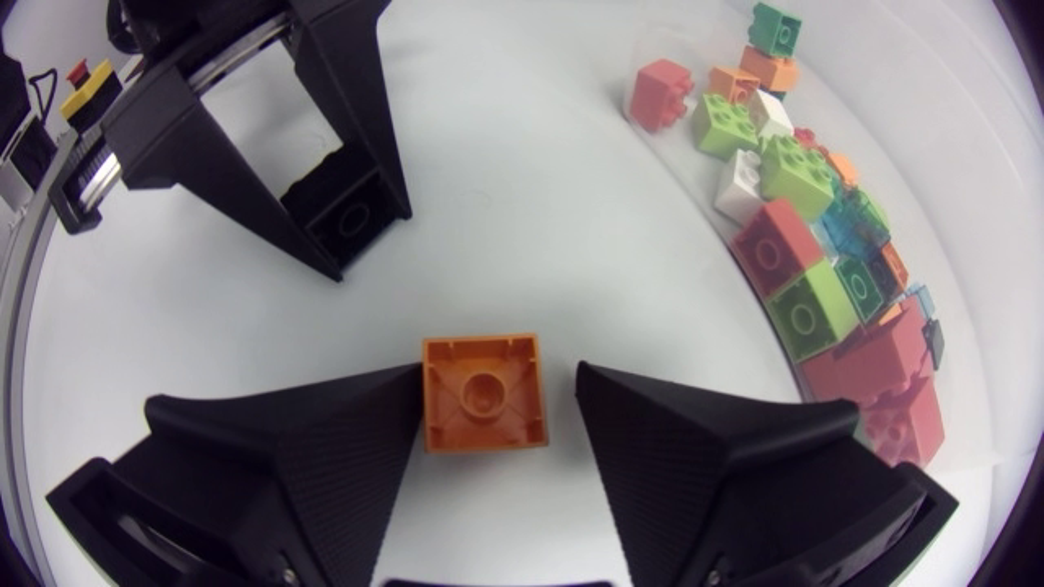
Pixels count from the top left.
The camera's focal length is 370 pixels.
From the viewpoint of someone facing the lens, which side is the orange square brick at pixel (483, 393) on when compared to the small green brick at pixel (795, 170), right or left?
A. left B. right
B. right

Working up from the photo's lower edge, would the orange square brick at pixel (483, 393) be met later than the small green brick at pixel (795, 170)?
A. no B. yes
A. no

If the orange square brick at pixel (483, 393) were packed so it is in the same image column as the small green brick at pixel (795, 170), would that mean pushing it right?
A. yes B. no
A. yes

